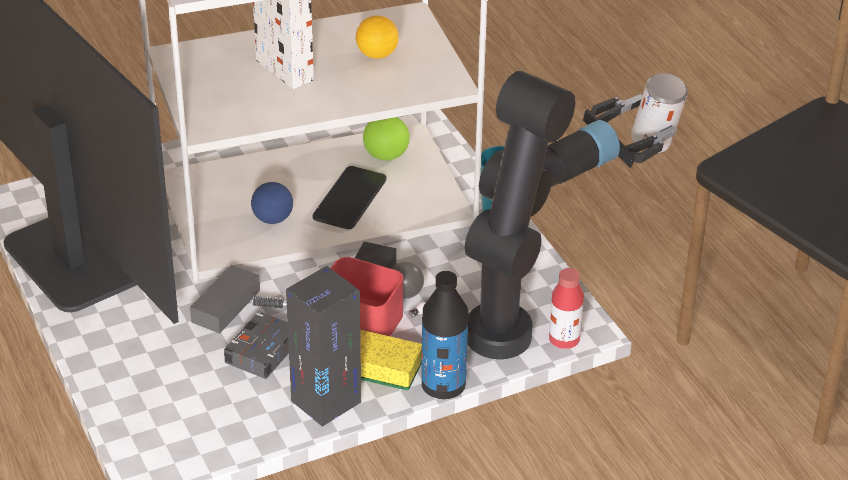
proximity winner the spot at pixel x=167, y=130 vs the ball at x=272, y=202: ball at x=272, y=202
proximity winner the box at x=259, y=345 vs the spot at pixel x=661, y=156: box at x=259, y=345
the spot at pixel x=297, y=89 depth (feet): 9.3
